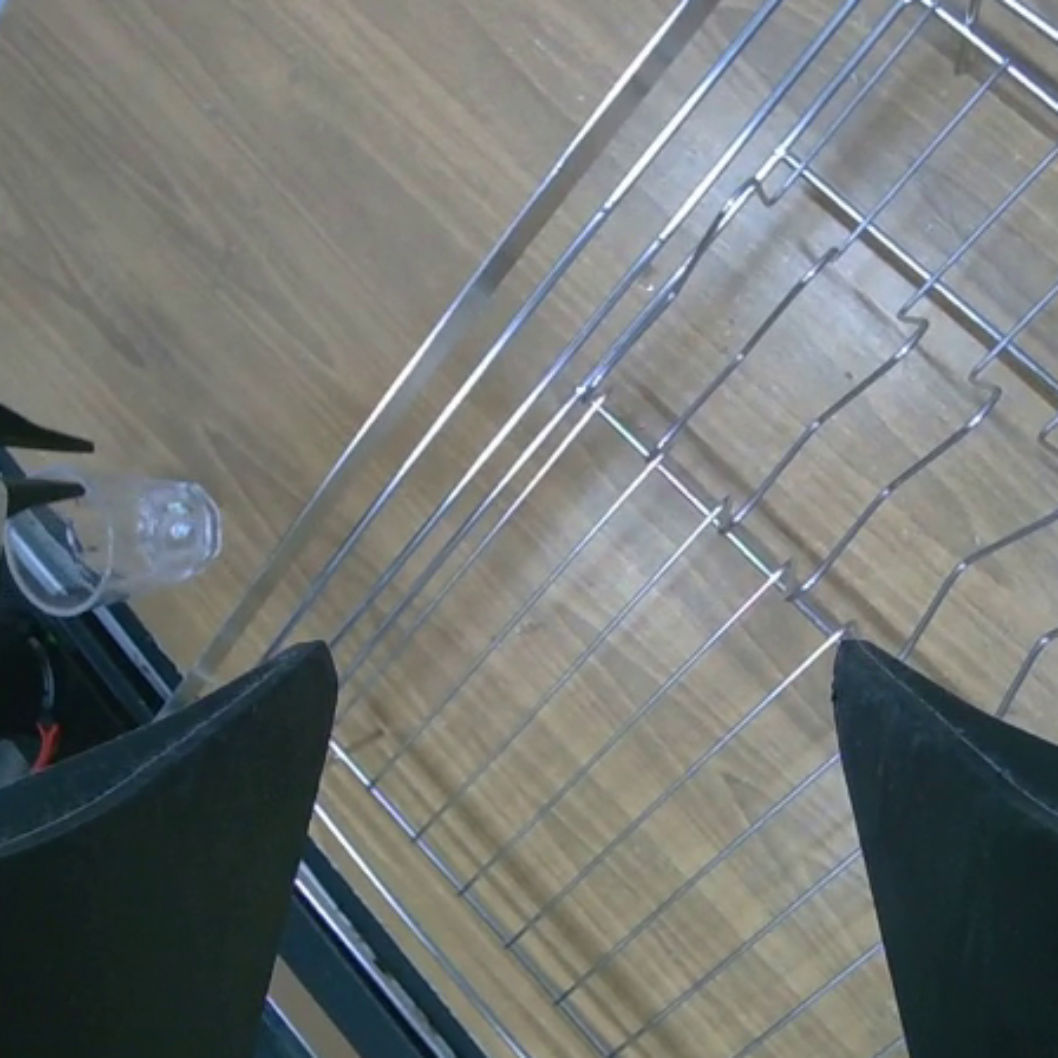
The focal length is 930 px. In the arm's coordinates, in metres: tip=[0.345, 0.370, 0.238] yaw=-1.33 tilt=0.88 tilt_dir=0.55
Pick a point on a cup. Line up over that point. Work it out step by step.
Cup: pixel (131, 537)
Where the gripper would land: (800, 563)
Offset right in the picture ≈ -0.298 m
Offset up in the picture ≈ 0.010 m
Picture right, in the arm's axes = (cos(yaw), sin(yaw)) = (cos(-1.33), sin(-1.33)) = (0.238, -0.971)
Picture up, in the arm's axes = (-sin(yaw), cos(yaw)) = (0.971, 0.238)
Move = offset right × picture right + offset up × picture up = -0.298 × (0.238, -0.971) + 0.010 × (0.971, 0.238) = (-0.061, 0.292) m
Goal = tip + move = (0.345, 0.370) + (-0.061, 0.292) = (0.284, 0.662) m
Distance to move = √((-0.061)² + 0.292²) = 0.298 m
Lined up to begin with (within 0.02 m)? 0.298 ≥ 0.02, so no
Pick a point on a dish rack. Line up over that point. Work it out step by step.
Dish rack: pixel (877, 353)
Where the gripper would land: (800, 563)
Offset right in the picture ≈ 0.029 m
Offset up in the picture ≈ 0.077 m
Picture right, in the arm's axes = (cos(yaw), sin(yaw)) = (cos(-1.33), sin(-1.33)) = (0.238, -0.971)
Picture up, in the arm's axes = (-sin(yaw), cos(yaw)) = (0.971, 0.238)
Move = offset right × picture right + offset up × picture up = 0.029 × (0.238, -0.971) + 0.077 × (0.971, 0.238) = (0.082, -0.010) m
Goal = tip + move = (0.345, 0.370) + (0.082, -0.010) = (0.427, 0.360) m
Distance to move = √(0.082² + (-0.010)²) = 0.083 m
Lined up to begin with (within 0.02 m)? 0.083 ≥ 0.02, so no
